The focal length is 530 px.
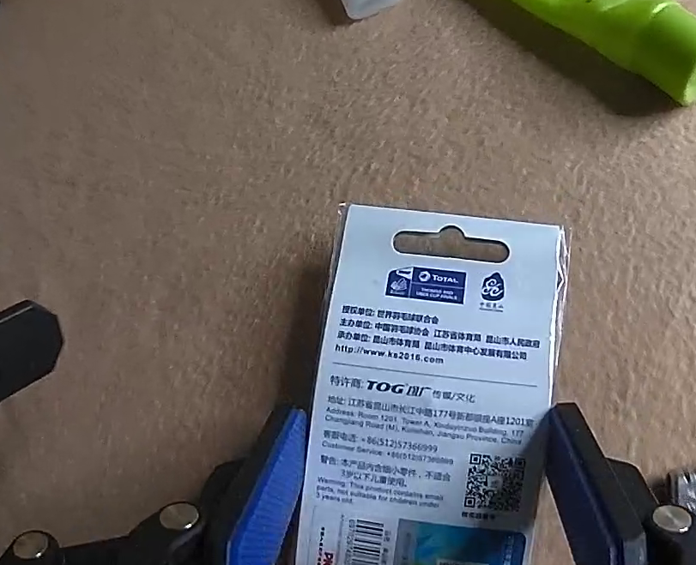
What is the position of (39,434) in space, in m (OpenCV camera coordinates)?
(-0.115, 0.054, 0.165)

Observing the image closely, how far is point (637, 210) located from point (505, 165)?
1.58 inches

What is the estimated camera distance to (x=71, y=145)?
0.671ft

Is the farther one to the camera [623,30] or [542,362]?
[623,30]

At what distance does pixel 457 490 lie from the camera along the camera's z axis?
105 millimetres

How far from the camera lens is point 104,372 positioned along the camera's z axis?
0.535 feet

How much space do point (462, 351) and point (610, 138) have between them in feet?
0.27

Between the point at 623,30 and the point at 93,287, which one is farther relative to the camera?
the point at 93,287

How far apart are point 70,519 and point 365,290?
131mm

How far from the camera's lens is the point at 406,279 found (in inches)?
4.71

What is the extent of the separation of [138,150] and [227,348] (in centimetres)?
9.1

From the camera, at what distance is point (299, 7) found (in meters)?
0.19

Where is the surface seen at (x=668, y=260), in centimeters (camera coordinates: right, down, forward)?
(8.6, -0.6, 12.4)

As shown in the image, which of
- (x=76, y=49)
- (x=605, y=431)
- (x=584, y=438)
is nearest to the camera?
(x=584, y=438)

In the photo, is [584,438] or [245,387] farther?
[245,387]

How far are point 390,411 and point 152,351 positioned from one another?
8.6cm

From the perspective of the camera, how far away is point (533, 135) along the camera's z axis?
14.6 cm

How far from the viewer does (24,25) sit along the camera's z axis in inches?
10.46

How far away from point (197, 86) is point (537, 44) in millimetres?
126

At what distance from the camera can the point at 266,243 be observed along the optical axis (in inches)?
6.27

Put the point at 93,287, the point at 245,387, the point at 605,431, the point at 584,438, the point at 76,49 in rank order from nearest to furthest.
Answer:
the point at 584,438 < the point at 605,431 < the point at 245,387 < the point at 93,287 < the point at 76,49

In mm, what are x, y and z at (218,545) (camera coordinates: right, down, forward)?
(-21, 40, 73)

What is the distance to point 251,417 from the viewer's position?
14.4cm
